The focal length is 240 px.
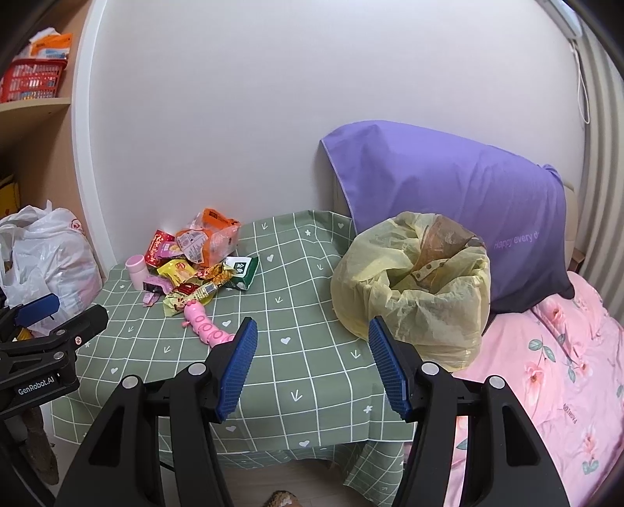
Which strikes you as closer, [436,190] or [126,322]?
[126,322]

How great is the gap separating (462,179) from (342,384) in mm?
490

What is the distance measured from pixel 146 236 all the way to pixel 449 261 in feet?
2.15

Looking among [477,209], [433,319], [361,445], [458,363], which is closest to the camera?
[433,319]

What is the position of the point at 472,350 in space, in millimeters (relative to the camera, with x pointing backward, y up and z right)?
(-278, -127, 236)

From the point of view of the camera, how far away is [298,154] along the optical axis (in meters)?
0.50

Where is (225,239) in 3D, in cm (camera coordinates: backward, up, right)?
(-44.7, 4.5, -16.6)

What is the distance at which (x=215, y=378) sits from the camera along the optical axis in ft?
0.23

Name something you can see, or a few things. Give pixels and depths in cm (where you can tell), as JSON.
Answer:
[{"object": "open yellow trash bag", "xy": [413, 285]}, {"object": "purple pillow", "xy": [456, 211], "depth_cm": 45.7}, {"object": "pink caterpillar toy", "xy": [205, 326], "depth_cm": 33.3}, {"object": "green checked cloth", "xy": [296, 296], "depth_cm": 43.2}]

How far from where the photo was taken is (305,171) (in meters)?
0.53

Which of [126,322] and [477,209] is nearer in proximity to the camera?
[126,322]

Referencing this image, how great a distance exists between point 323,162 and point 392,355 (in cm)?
51.0

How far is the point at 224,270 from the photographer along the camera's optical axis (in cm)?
41.4

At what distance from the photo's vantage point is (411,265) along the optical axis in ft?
1.10

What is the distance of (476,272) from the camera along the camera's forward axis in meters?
0.25

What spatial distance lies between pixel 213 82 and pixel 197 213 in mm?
309

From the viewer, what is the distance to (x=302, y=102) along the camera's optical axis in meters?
0.44

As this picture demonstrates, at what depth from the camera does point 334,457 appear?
0.46 metres
